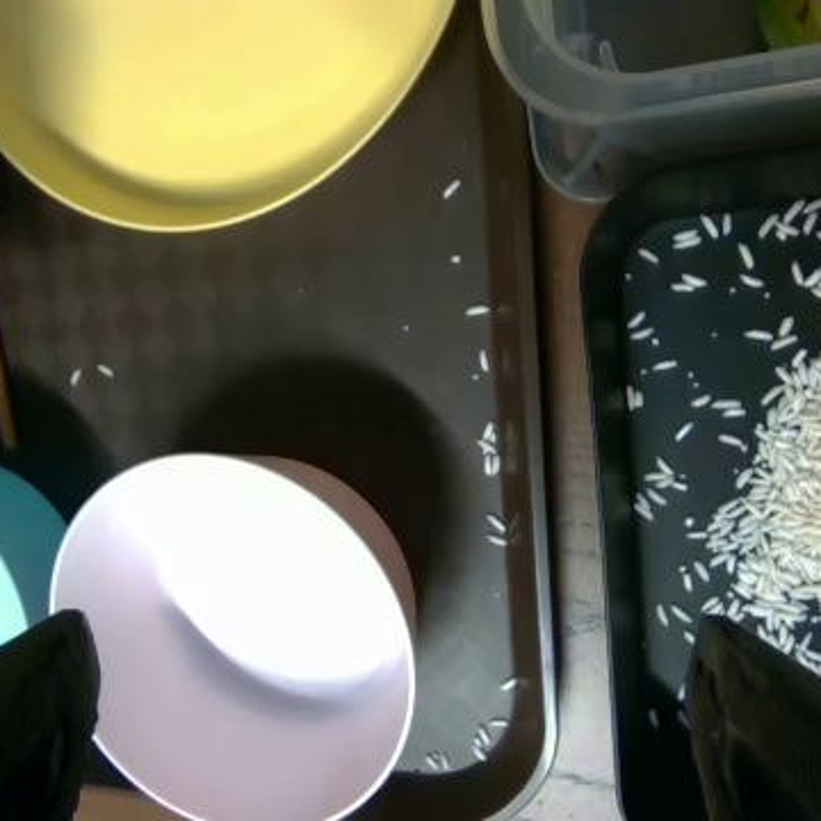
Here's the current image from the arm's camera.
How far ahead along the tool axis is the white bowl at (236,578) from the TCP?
Looks like 14.1 cm.
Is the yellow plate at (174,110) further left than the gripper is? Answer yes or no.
Yes.
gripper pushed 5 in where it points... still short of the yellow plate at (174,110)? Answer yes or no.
Yes.
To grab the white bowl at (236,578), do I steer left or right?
left
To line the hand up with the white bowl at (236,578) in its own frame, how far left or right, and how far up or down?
Shift 5.3 cm to the left and 9.3 cm down.
